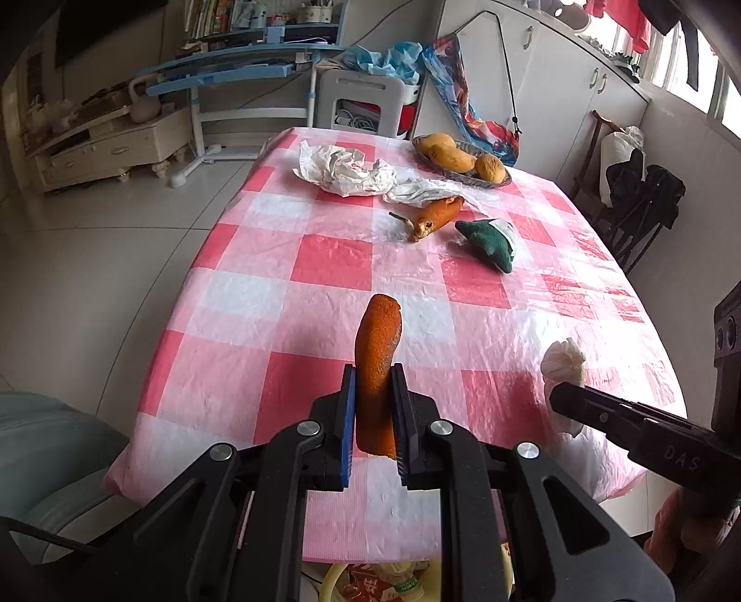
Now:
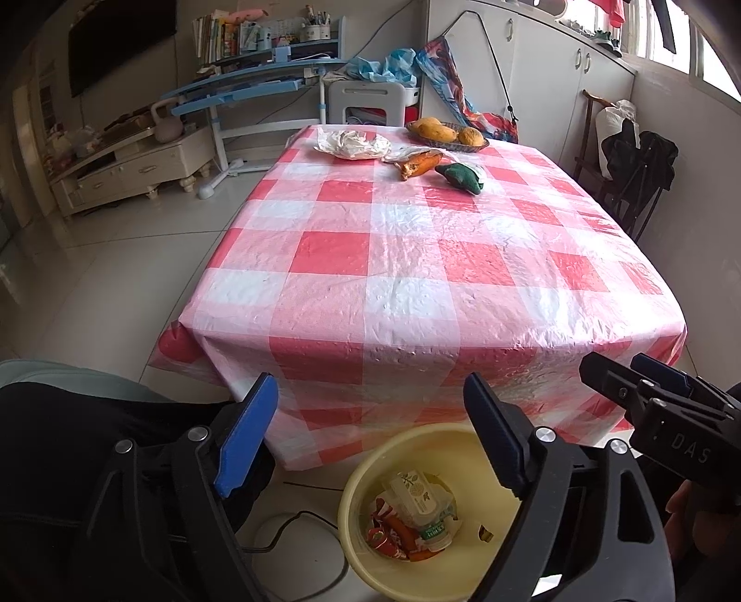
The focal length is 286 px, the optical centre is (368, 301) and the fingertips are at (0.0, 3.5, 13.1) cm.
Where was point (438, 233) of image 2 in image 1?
[462, 358]
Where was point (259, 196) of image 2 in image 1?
[209, 260]
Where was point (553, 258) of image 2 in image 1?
[585, 380]
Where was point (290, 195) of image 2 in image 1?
[252, 263]
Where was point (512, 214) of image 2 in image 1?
[545, 306]
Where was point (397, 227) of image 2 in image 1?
[408, 348]
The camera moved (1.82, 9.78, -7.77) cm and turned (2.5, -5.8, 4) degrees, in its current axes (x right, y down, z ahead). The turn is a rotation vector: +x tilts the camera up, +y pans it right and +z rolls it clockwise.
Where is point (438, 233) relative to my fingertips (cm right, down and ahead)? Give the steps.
In image 1: (462, 358)
Lens distortion: small
With the camera's turn undone = (462, 358) rotated by (-2.5, 5.8, -4) degrees = (501, 366)
Disparity in y = 366 - 233 = 133 px
Pixels from centre = 366 - 301 = 65 px
Depth = (focal length * move down - pixels from centre * move ahead) / disparity = (286 * 9.78 - 65 * (-7.77)) / 133 = (2797.08 - (-505.05)) / 133 = 3302.13 / 133 = 24.8 cm
Right of the camera ~ 6.3 cm
Down from the camera ~ -6.1 cm
Offset = (right, down, depth) - fingertips = (6.3, -6.1, 24.8) - (0.0, 3.5, 13.1) = (6.3, -9.6, 11.7) cm
Between the fingers? no
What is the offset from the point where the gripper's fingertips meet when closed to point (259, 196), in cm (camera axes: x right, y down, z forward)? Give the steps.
In image 1: (209, 260)
Lens distortion: too large to triangulate
Depth ~ 27.6 cm
Right of the camera ~ -11.8 cm
Down from the camera ~ -11.3 cm
Offset = (right, down, depth) - fingertips = (-11.8, -11.3, 27.6) - (0.0, 3.5, 13.1) = (-11.8, -14.8, 14.5) cm
Between the fingers? no
